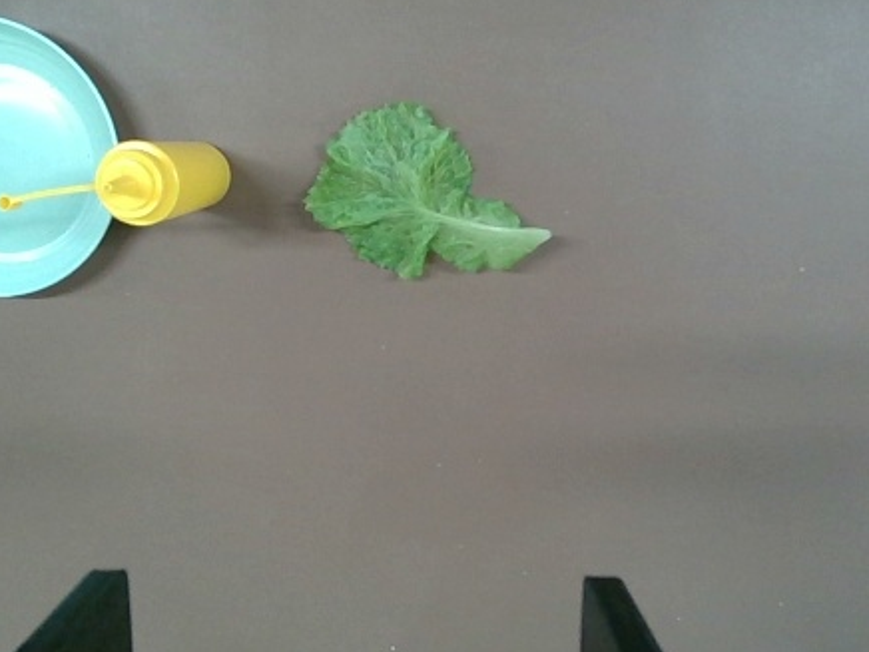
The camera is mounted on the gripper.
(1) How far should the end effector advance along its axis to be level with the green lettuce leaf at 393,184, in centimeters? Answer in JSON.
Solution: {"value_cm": 40.8}
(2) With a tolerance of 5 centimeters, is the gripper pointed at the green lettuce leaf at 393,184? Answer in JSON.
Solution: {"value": false}
